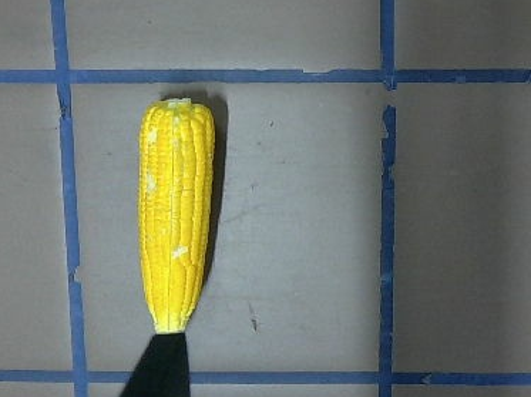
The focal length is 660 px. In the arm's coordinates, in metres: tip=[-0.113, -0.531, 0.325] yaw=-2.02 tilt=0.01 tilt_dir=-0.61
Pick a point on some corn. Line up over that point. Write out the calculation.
Corn: pixel (178, 127)
Spot straight below the gripper: (352, 141)
Offset right in the picture ~ -0.118 m
Offset up in the picture ~ 0.019 m
Picture right, in the arm's axes = (cos(yaw), sin(yaw)) = (cos(-2.02), sin(-2.02)) = (-0.434, -0.901)
Picture up, in the arm's axes = (-sin(yaw), cos(yaw)) = (0.901, -0.434)
Move = offset right * picture right + offset up * picture up = -0.118 * (-0.434, -0.901) + 0.019 * (0.901, -0.434) = (0.068, 0.098) m
New position = tip + move = (-0.113, -0.531) + (0.068, 0.098) = (-0.045, -0.433) m
Length of the move = sqrt(0.068**2 + 0.098**2) = 0.119 m
Lined up already (within 0.02 m)? 0.119 >= 0.02, so no
